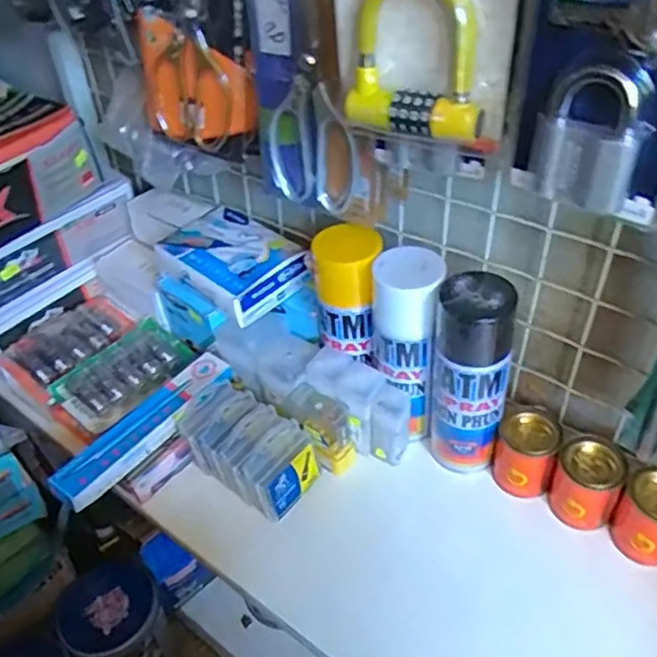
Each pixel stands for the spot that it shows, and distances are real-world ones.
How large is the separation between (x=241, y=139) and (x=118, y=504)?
0.527 metres

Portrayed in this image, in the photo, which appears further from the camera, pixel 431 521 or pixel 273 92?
pixel 431 521

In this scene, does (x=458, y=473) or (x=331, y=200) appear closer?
(x=331, y=200)

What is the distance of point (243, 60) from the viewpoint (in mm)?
577

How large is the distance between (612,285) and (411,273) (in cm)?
16.2

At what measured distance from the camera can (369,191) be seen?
1.811 feet

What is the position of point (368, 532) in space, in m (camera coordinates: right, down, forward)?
(0.039, 0.199, 0.622)

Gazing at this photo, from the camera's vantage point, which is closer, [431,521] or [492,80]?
[492,80]

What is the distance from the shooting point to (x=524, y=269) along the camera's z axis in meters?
0.588

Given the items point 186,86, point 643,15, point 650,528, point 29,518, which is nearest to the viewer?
point 643,15

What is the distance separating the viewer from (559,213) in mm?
520

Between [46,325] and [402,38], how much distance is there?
54.8 centimetres

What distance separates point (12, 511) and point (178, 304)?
26.9cm

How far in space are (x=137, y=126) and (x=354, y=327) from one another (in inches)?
12.92

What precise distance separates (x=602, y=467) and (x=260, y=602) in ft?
1.099

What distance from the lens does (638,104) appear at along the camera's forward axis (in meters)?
0.308

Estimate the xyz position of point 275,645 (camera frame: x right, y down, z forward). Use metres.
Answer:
(-0.069, 0.409, 0.823)

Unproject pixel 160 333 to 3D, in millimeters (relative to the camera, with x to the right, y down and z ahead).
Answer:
(-194, 5, 737)

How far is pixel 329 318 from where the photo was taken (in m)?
0.607

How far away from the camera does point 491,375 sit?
53.1 cm

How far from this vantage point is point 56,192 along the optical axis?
698 millimetres

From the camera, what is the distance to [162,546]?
76.6 cm

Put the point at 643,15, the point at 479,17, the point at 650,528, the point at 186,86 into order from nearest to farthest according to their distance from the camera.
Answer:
the point at 643,15 < the point at 479,17 < the point at 650,528 < the point at 186,86
